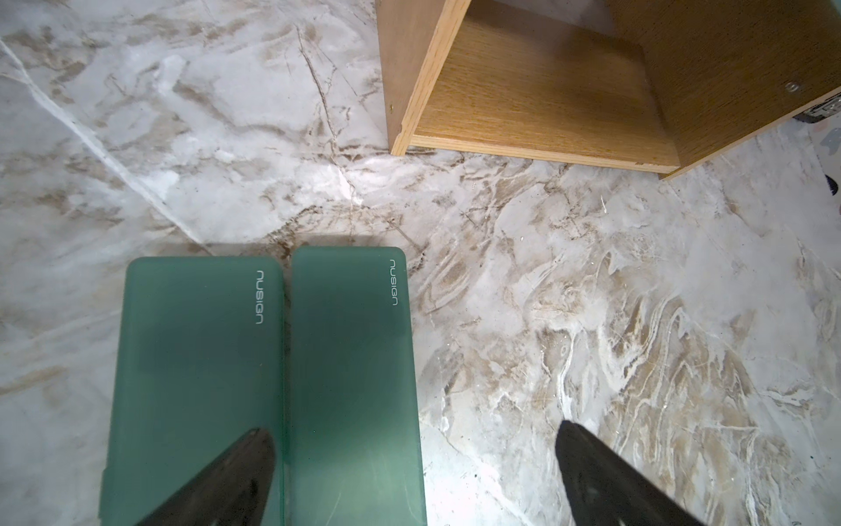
**Question:** hmm, the outer green case at 199,358... left of my hand or right?
**Answer:** left

**Question:** How far ahead of the fingertips, along the gripper's axis, is the outer green case at 199,358? Report lengths in mm. Leave out the unit.
**Answer:** 46

